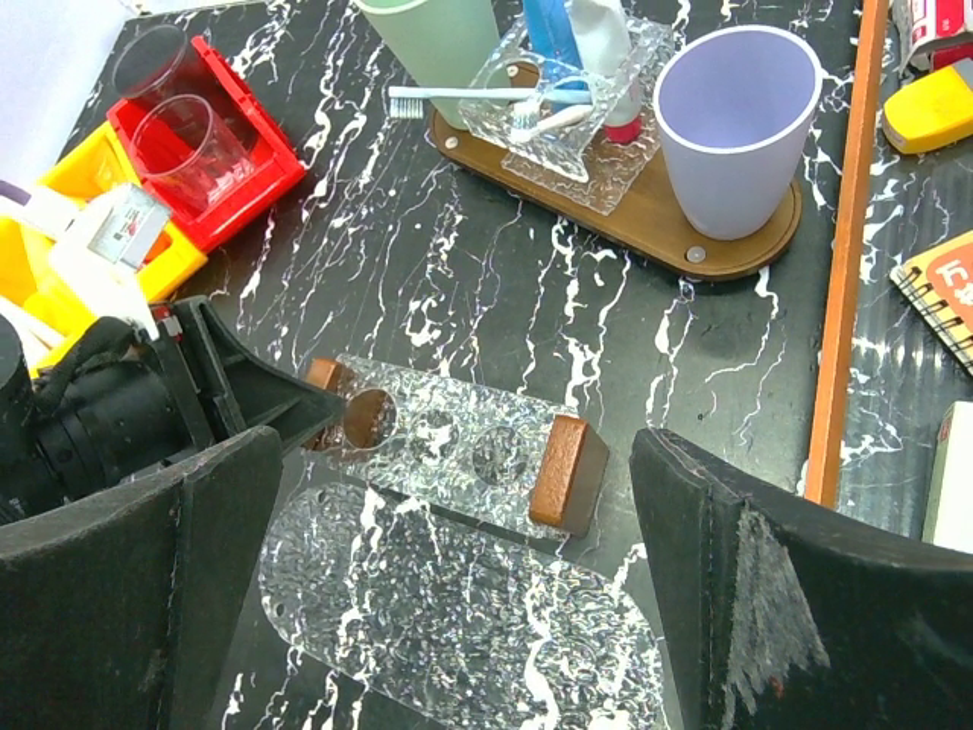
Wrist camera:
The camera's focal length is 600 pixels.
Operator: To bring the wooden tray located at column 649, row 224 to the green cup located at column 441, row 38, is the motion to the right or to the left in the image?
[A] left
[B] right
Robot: A
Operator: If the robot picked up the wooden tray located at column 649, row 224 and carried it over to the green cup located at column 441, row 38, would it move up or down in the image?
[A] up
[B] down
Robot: A
